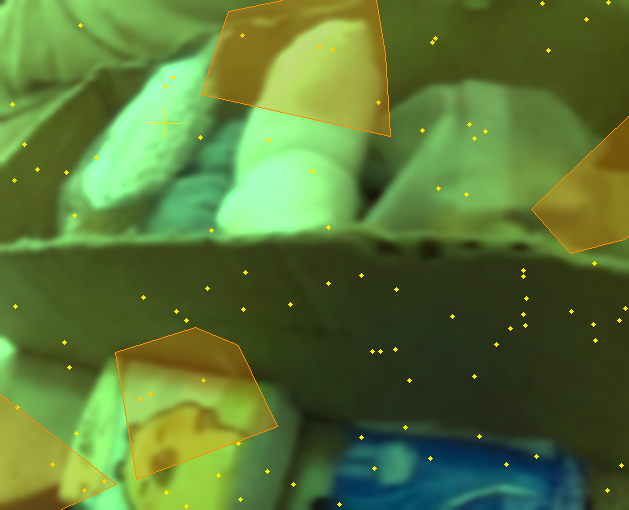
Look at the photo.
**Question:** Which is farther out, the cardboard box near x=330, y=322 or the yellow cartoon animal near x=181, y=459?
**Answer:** the yellow cartoon animal

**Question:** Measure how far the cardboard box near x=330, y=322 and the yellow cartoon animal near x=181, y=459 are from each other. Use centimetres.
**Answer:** about 5.3 cm

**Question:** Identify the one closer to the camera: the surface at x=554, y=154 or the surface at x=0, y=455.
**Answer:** the surface at x=554, y=154

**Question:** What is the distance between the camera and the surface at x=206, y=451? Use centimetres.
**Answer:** about 12.1 cm

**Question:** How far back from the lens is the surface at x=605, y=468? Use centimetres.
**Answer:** about 10.4 cm

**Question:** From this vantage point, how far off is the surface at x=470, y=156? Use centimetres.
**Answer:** about 11.8 cm

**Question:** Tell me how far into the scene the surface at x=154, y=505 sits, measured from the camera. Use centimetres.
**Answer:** about 11.8 cm

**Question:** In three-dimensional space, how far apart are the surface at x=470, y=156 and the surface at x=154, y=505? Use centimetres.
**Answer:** about 10.5 cm

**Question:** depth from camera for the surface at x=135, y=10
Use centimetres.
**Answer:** about 44.0 cm

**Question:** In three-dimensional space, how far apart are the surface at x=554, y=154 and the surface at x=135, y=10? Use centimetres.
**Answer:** about 42.8 cm

